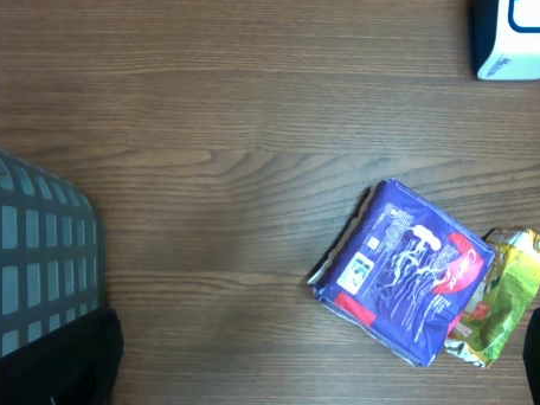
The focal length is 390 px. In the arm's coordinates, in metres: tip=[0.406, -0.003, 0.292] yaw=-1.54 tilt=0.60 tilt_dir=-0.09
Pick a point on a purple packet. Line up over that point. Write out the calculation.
Purple packet: at (400, 274)
Going straight down, the gripper lands at: (292, 266)
Gap right in the image ≈ 0.095 m
Gap up in the image ≈ -0.004 m
Image right, in the arm's axes = (cos(yaw), sin(yaw)) = (cos(-1.54), sin(-1.54)) = (0.031, -1.000)
Image up, in the arm's axes = (-sin(yaw), cos(yaw)) = (1.000, 0.031)
Move = gap right * image right + gap up * image up = 0.095 * (0.031, -1.000) + (-0.004) * (1.000, 0.031) = (-0.001, -0.095) m
New position = tip + move = (0.406, -0.003) + (-0.001, -0.095) = (0.405, -0.098) m
Distance to move = sqrt((-0.001)^2 + (-0.095)^2) = 0.095 m
Lined up to begin with (within 0.02 m)? 0.095 >= 0.02, so no
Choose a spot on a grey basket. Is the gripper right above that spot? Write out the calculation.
Grey basket: at (19, 223)
Going straight down, the gripper lands at: (292, 266)
Gap right in the image ≈ -0.170 m
Gap up in the image ≈ 0.032 m
Image right, in the arm's axes = (cos(yaw), sin(yaw)) = (cos(-1.54), sin(-1.54)) = (0.031, -1.000)
Image up, in the arm's axes = (-sin(yaw), cos(yaw)) = (1.000, 0.031)
Move = gap right * image right + gap up * image up = -0.170 * (0.031, -1.000) + 0.032 * (1.000, 0.031) = (0.027, 0.171) m
New position = tip + move = (0.406, -0.003) + (0.027, 0.171) = (0.433, 0.168) m
Distance to move = sqrt(0.027^2 + 0.171^2) = 0.173 m
Lined up (within 0.02 m)? 0.173 >= 0.02, so no
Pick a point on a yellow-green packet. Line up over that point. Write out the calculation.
Yellow-green packet: at (508, 287)
Going straight down, the gripper lands at: (292, 266)
Gap right in the image ≈ 0.199 m
Gap up in the image ≈ -0.017 m
Image right, in the arm's axes = (cos(yaw), sin(yaw)) = (cos(-1.54), sin(-1.54)) = (0.031, -1.000)
Image up, in the arm's axes = (-sin(yaw), cos(yaw)) = (1.000, 0.031)
Move = gap right * image right + gap up * image up = 0.199 * (0.031, -1.000) + (-0.017) * (1.000, 0.031) = (-0.011, -0.200) m
New position = tip + move = (0.406, -0.003) + (-0.011, -0.200) = (0.395, -0.203) m
Distance to move = sqrt((-0.011)^2 + (-0.200)^2) = 0.200 m
Lined up to begin with (within 0.02 m)? 0.200 >= 0.02, so no
